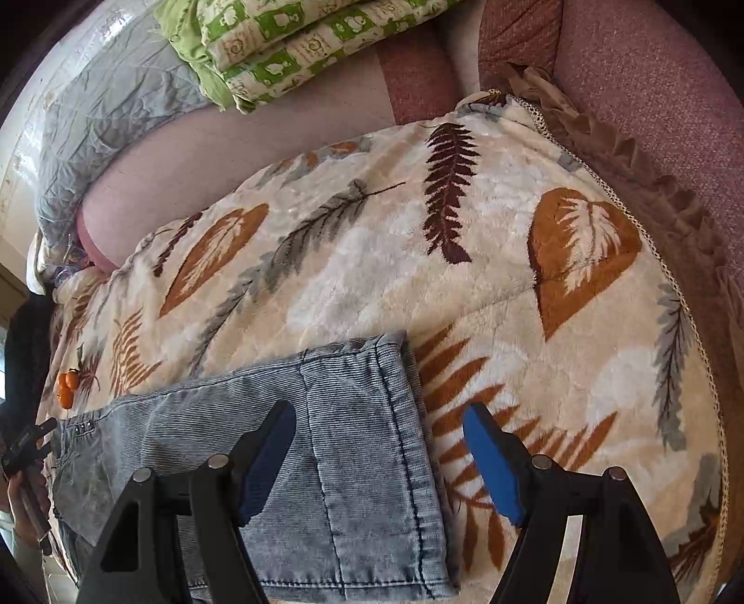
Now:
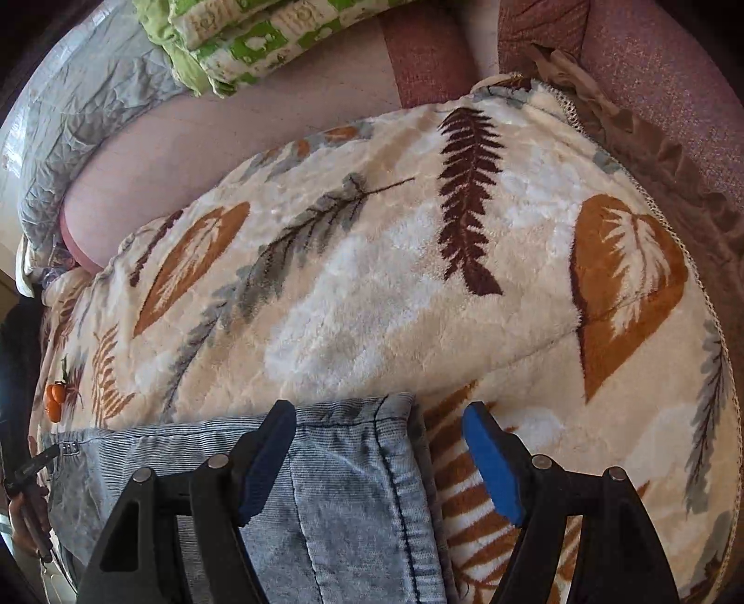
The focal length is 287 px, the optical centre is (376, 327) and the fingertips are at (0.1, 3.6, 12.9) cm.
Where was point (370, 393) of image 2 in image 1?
[372, 334]
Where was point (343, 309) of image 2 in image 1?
[350, 277]
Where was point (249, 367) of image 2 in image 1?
[273, 326]
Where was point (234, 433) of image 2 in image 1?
[259, 375]
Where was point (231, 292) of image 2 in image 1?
[256, 272]
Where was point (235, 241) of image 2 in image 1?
[257, 234]
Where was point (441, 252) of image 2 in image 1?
[425, 236]
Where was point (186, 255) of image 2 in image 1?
[210, 248]
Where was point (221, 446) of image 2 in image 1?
[247, 387]
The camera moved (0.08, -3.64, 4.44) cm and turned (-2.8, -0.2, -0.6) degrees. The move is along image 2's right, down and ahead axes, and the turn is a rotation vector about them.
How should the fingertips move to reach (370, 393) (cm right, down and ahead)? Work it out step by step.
Same point in image 1: (372, 334)
Lens distortion: small
With the camera's turn undone = (372, 334) rotated by (2.8, 0.2, 0.6) degrees = (373, 320)
Parallax in y = 320 − 393 = -73 px
Pixels from centre = 320 − 327 = -7 px
Depth = (focal length × move down − pixels from centre × move ahead) / parallax = (287 × (-3.64) − (-7) × 4.44) / (-73) = (-1044.68 − (-31.08)) / (-73) = -1013.6 / (-73) = 13.9 cm
Right of the camera = (x − centre x) × depth / focal length = (370 − 376) × 13.9 / 287 = -0.3 cm
Down from the camera = (y − centre y) × depth / focal length = (393 − 327) × 13.9 / 287 = 3.2 cm
Offset = (right, down, depth) − fingertips = (-0.3, 3.2, 13.9) − (0.1, 3.6, 12.9) = (-0.4, -0.4, 1.0) cm
Would the fingertips close on that exact spot? maybe
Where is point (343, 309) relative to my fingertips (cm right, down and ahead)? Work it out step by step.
Same point in image 1: (350, 277)
Lens distortion: small
With the camera's turn undone = (350, 277) rotated by (2.8, 0.2, 0.6) degrees = (351, 262)
Parallax in y = 262 − 309 = -47 px
Pixels from centre = 262 − 327 = -65 px
Depth = (focal length × move down − pixels from centre × move ahead) / parallax = (287 × (-3.64) − (-65) × 4.44) / (-47) = (-1044.68 − (-288.6)) / (-47) = -756.08 / (-47) = 16.1 cm
Right of the camera = (x − centre x) × depth / focal length = (343 − 376) × 16.1 / 287 = -1.9 cm
Down from the camera = (y − centre y) × depth / focal length = (309 − 327) × 16.1 / 287 = -1.0 cm
Offset = (right, down, depth) − fingertips = (-1.9, -1.0, 16.1) − (0.1, 3.6, 12.9) = (-2.0, -4.6, 3.2) cm
Would the fingertips close on that exact spot? no
